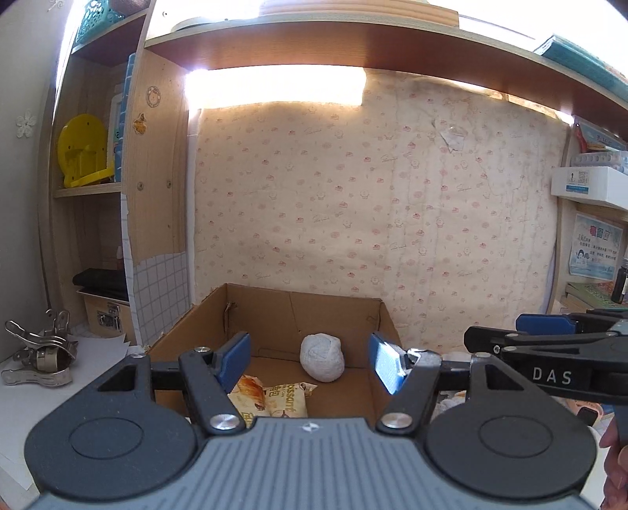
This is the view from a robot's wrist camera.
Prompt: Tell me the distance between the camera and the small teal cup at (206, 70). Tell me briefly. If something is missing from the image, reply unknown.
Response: unknown

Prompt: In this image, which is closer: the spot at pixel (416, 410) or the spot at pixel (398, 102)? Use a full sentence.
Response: Between the spot at pixel (398, 102) and the spot at pixel (416, 410), the nearer to the camera turns out to be the spot at pixel (416, 410).

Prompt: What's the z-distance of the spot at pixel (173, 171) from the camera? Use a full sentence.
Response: The z-distance from the camera to the spot at pixel (173, 171) is 37.5 centimeters.

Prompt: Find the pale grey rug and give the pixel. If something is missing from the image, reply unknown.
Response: unknown

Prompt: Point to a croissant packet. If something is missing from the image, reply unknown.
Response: (274, 400)

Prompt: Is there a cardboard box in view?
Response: yes

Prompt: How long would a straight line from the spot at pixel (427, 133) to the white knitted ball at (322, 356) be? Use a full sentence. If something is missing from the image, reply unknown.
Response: As the crow flies, the spot at pixel (427, 133) to the white knitted ball at (322, 356) is 32.2 centimeters.

